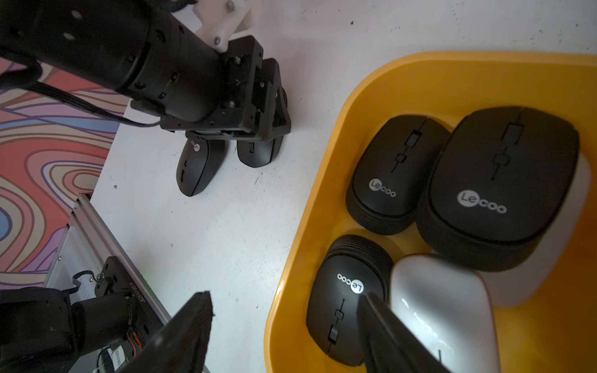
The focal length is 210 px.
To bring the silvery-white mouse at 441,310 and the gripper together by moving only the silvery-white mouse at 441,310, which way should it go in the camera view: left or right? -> left
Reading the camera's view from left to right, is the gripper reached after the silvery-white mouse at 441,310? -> no
